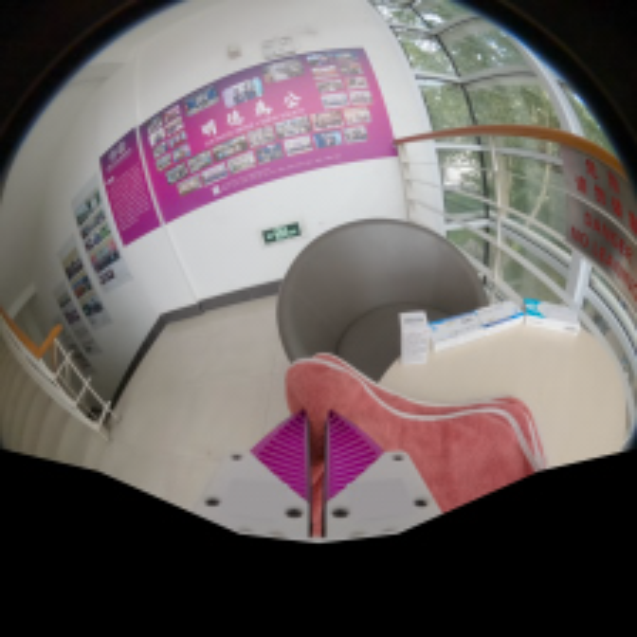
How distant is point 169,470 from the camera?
1053mm

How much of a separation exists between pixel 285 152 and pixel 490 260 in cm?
238.0

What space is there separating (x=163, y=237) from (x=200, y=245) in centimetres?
43.3

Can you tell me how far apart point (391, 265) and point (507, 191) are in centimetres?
185.7

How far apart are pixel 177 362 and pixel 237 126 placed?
2100mm

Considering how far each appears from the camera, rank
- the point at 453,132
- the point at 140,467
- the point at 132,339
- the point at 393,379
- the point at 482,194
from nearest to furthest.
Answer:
the point at 393,379, the point at 453,132, the point at 140,467, the point at 482,194, the point at 132,339

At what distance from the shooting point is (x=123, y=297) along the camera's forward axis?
237.3 cm

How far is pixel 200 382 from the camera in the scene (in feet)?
5.407

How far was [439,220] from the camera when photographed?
1.999 m

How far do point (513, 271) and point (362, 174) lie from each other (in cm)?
180.0

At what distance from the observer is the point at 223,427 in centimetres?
127.9

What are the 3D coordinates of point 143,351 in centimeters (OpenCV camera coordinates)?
(-201.0, 38.5, 231.4)

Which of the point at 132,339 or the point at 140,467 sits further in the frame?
the point at 132,339

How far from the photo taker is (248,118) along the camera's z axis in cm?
146.6

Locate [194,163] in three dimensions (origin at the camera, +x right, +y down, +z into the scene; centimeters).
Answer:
(-108.5, -134.8, 165.8)

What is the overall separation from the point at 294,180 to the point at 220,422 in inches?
74.00

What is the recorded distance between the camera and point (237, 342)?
195.1 cm

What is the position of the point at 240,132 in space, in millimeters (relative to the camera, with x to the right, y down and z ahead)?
(-647, -1527, 1541)

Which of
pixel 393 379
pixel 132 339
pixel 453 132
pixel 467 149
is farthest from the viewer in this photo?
pixel 132 339

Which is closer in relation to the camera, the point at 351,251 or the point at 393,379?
the point at 393,379

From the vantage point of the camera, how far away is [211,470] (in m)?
1.047

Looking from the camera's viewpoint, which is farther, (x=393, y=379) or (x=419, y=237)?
(x=419, y=237)

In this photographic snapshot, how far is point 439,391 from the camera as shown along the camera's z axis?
0.329 metres
